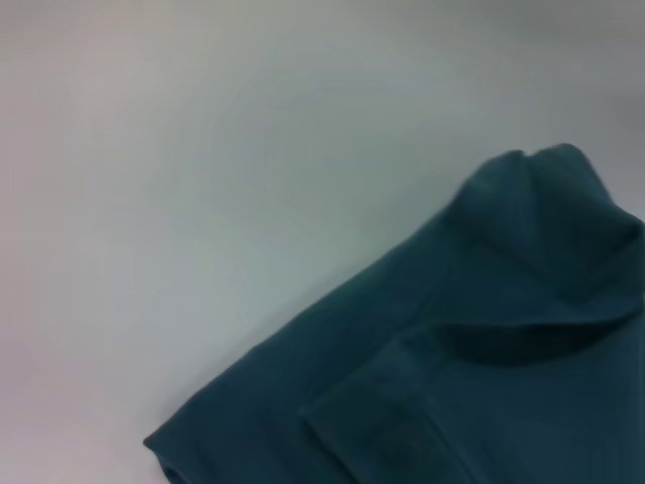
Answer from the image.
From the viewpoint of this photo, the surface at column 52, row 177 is 28.5 cm away.
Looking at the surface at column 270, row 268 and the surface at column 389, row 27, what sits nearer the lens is the surface at column 270, row 268.
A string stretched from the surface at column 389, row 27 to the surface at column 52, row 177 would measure 20.2 cm.
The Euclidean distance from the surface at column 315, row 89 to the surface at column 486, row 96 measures 10.2 cm.
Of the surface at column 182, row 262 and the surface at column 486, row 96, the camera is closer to the surface at column 182, row 262.
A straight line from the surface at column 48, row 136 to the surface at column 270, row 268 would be 12.1 cm long.
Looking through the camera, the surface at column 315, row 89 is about 32.9 cm away.
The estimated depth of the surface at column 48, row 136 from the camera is 29.0 cm.
